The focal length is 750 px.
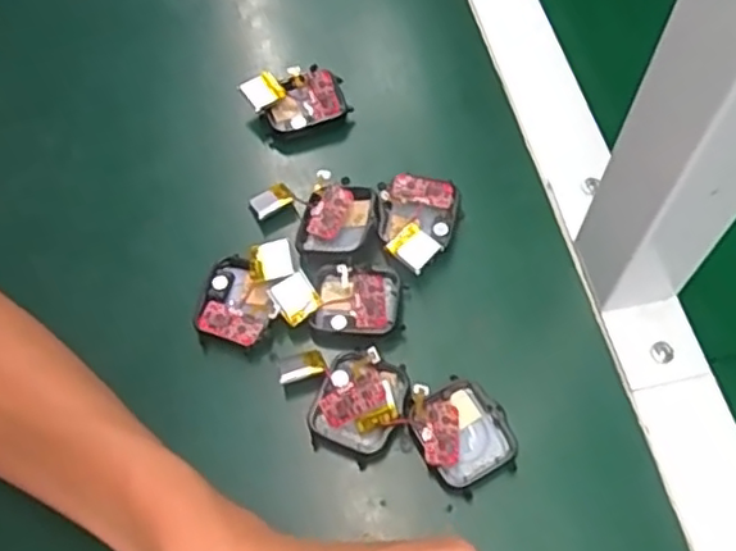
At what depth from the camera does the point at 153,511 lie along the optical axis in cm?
27.2

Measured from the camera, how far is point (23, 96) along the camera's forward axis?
434 mm

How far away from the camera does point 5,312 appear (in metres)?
0.320

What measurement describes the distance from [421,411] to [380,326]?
0.045m

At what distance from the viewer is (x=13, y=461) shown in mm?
309

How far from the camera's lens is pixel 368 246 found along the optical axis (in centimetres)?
36.8

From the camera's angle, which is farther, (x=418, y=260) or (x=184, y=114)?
(x=184, y=114)

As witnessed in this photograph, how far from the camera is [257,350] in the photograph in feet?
1.176

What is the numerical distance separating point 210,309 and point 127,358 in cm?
4.7

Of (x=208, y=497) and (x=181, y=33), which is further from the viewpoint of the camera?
(x=181, y=33)

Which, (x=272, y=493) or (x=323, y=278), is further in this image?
(x=323, y=278)

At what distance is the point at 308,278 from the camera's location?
1.196 feet

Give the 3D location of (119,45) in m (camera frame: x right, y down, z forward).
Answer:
(-0.151, -0.140, 0.458)

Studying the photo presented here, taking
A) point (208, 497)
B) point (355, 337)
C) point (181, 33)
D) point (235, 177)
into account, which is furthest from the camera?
point (181, 33)

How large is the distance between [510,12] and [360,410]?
19.60 inches

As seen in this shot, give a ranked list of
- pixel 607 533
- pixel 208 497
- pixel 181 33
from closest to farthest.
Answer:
pixel 208 497 → pixel 607 533 → pixel 181 33

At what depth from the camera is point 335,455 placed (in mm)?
342

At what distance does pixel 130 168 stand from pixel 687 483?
31.5 cm

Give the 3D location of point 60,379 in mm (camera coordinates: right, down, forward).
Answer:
(-121, 41, 298)

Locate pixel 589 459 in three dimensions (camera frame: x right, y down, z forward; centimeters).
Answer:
(9.8, 8.1, 33.4)

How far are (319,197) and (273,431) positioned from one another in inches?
4.67

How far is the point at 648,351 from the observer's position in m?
0.353

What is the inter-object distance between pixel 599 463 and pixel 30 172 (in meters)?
0.328
